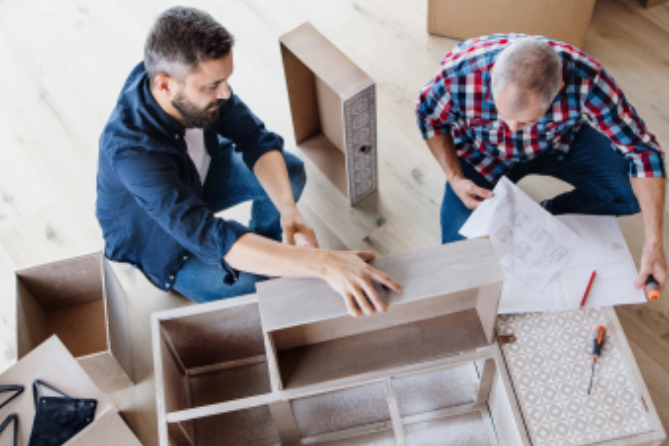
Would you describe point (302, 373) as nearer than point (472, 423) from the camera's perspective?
Yes

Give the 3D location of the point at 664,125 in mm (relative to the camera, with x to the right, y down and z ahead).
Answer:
(1087, -323, 2390)

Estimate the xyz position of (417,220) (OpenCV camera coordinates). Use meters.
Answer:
(0.26, -0.01, 2.26)

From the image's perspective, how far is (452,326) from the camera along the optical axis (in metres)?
1.61

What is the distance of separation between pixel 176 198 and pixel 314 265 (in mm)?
350

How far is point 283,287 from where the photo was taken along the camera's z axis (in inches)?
56.1

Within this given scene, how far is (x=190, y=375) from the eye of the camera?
70.9 inches

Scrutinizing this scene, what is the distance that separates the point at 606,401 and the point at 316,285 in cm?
68

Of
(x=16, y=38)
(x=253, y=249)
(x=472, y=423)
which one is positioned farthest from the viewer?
(x=16, y=38)

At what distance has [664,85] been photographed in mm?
2483

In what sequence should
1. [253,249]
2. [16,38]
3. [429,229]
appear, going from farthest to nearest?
[16,38] → [429,229] → [253,249]

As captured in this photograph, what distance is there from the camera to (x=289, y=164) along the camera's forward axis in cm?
205

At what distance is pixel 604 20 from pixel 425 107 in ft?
4.03

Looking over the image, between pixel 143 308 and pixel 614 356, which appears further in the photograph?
pixel 143 308

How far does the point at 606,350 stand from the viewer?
1619 millimetres

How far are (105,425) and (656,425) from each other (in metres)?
1.14

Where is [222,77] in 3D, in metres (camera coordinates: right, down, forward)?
(-0.23, -0.30, 1.50)

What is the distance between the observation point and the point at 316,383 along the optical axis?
60.5 inches

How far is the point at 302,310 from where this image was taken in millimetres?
1387

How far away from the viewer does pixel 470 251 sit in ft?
4.67

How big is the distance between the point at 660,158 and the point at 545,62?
16.1 inches

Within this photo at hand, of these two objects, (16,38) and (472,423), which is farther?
(16,38)

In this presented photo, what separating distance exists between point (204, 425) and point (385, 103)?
1229mm
